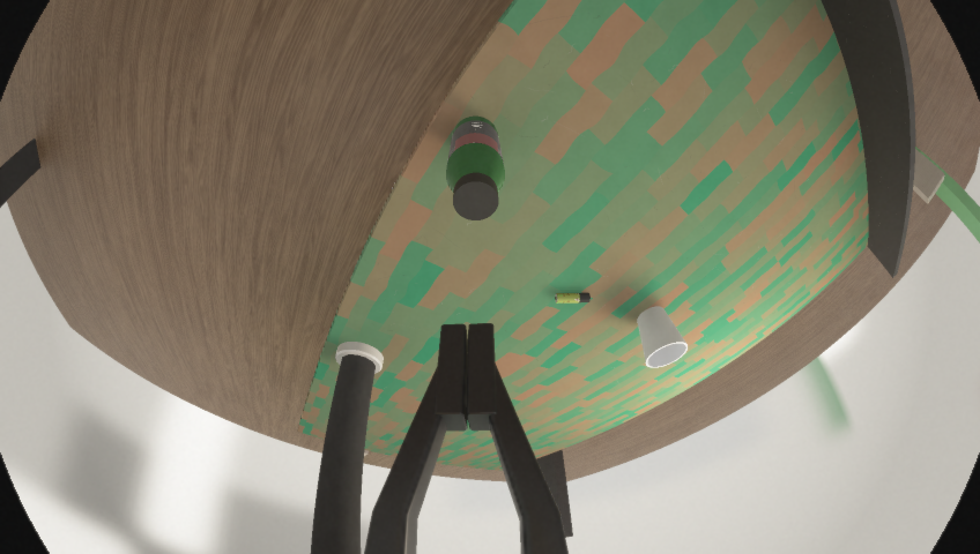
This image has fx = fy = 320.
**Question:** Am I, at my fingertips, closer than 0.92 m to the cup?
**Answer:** Yes.

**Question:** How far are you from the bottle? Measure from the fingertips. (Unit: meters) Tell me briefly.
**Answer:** Measured from the fingertips, the bottle is 0.122 m away.

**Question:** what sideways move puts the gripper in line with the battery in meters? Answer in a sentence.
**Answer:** Lining my fingers up with the battery takes a sideways move of 0.132 m to the right.

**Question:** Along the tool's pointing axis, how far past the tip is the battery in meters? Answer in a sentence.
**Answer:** Depth-wise, along the approach, the battery lies in front of the fingers by 0.223 m.

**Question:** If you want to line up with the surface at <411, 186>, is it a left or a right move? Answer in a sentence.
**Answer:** To grasp the surface at <411, 186>, the jaws have to slide left.

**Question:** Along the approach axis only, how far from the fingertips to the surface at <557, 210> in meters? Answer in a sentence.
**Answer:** The approach depth from the fingertips to the surface at <557, 210> is about 0.229 m.

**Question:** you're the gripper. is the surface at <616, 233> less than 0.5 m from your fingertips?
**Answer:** Yes.

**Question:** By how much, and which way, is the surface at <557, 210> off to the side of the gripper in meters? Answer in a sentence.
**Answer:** The TCP must translate sideways to align with the surface at <557, 210>, by 0.092 m to the right.

